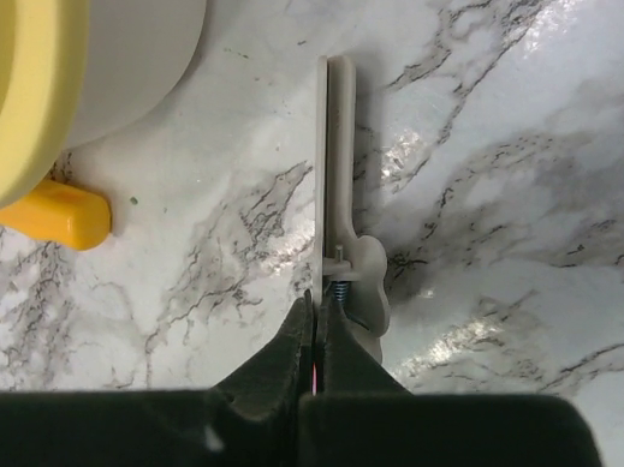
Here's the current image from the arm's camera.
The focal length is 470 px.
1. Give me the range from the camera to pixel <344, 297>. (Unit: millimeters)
160 millimeters
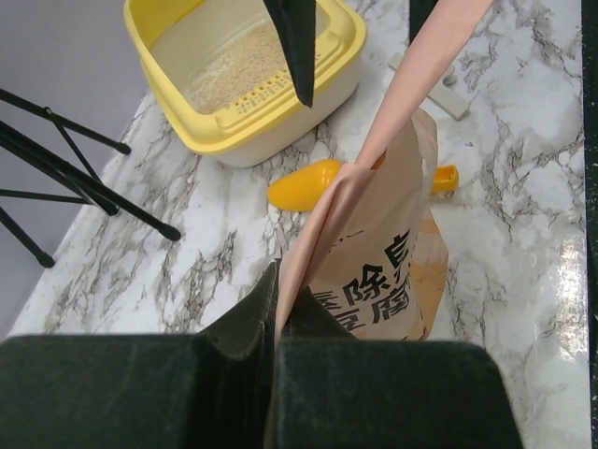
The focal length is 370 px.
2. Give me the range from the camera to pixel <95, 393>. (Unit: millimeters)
31 millimeters
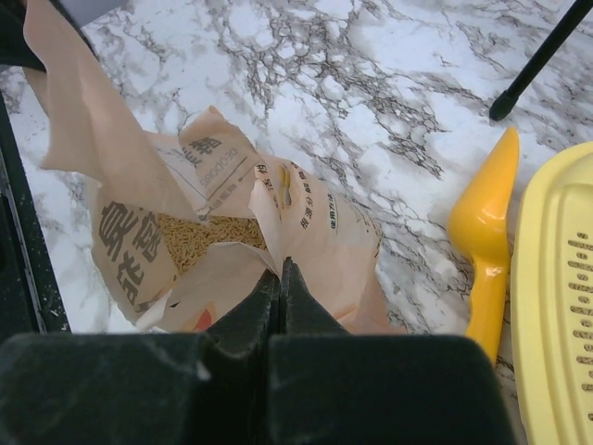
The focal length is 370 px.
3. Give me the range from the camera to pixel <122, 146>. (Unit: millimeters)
154 millimeters
